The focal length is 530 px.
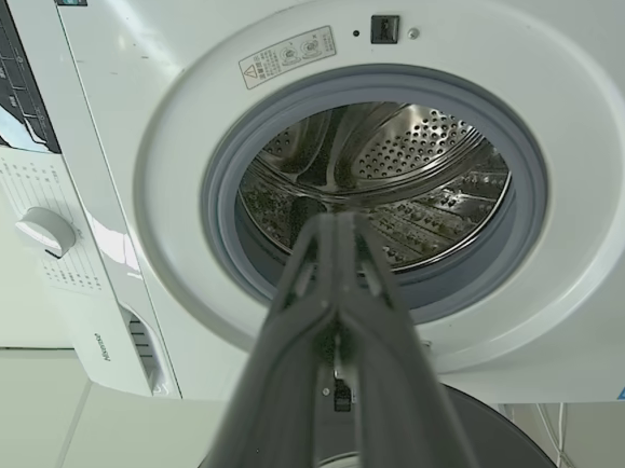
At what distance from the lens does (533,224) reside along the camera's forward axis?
53.8 cm

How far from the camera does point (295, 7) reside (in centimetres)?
39.6

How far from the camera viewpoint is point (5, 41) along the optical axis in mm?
415

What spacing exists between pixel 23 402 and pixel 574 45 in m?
1.52

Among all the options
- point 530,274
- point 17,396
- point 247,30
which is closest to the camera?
point 247,30

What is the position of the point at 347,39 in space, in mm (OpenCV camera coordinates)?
(27, -156, 417)

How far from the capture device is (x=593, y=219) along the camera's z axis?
0.53 metres

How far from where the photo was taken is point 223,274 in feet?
1.97

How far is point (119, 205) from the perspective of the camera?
20.41 inches

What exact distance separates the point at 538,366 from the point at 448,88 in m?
0.41

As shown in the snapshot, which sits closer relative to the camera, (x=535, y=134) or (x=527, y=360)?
(x=535, y=134)

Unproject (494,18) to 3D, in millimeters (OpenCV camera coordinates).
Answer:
(139, -165, 397)

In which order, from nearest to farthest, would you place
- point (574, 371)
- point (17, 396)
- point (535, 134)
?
point (535, 134) → point (574, 371) → point (17, 396)

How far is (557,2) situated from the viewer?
0.37m

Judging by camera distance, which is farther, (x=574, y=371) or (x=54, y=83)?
(x=574, y=371)

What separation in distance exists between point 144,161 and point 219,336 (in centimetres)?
25.0

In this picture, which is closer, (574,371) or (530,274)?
(530,274)

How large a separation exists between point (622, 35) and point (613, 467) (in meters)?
0.96

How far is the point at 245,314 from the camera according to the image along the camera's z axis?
647 millimetres

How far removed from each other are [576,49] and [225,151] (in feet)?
1.00

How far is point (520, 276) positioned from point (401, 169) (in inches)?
14.10

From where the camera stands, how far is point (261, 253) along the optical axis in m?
0.63

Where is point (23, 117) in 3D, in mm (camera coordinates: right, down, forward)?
(-250, -102, 462)
